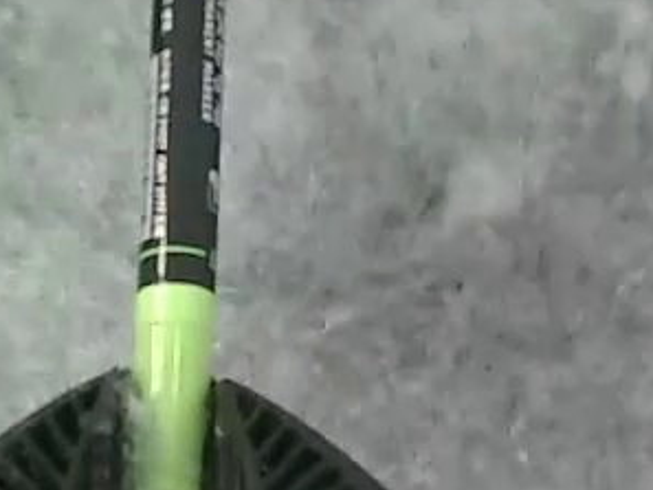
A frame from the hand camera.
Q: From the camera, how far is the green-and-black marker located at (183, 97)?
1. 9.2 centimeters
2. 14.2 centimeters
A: 2
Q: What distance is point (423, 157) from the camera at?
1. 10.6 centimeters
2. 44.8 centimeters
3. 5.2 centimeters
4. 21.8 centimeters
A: 4
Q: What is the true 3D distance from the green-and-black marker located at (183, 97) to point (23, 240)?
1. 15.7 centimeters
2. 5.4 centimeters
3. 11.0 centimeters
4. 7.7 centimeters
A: 4
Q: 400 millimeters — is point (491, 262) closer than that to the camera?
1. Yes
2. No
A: 1
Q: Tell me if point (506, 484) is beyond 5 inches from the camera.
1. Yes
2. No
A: 1
